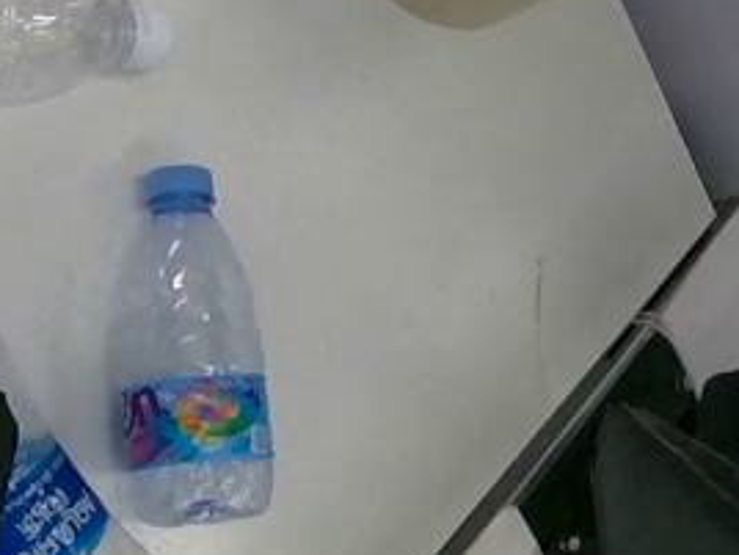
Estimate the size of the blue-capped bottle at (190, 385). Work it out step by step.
Physical span ~ 16.0 cm
Endpoints: (166, 166), (205, 520)
Apparent span = sqrt((205 - 166)**2 + (520 - 166)**2) = 356 px
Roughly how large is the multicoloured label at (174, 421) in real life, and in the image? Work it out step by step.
Physical span ~ 6.3 cm
Endpoints: (121, 426), (267, 415)
Apparent span = sqrt((267 - 121)**2 + (426 - 415)**2) = 146 px
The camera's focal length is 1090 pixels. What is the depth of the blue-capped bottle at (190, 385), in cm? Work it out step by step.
Distance from the camera = focal length * physical span / apparent span = 1090 * 16.0 / 356 = 49.0 cm
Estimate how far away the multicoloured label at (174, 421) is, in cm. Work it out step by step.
Distance from the camera = focal length * physical span / apparent span = 1090 * 6.3 / 146 = 47.0 cm
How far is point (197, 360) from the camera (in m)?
0.47
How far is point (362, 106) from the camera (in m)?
0.62
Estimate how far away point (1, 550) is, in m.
0.40
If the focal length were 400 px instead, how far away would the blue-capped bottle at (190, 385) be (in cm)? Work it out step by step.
Distance from the camera = focal length * physical span / apparent span = 400 * 16.0 / 356 = 18.0 cm
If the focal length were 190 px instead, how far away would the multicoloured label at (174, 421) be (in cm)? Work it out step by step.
Distance from the camera = focal length * physical span / apparent span = 190 * 6.3 / 146 = 8.2 cm
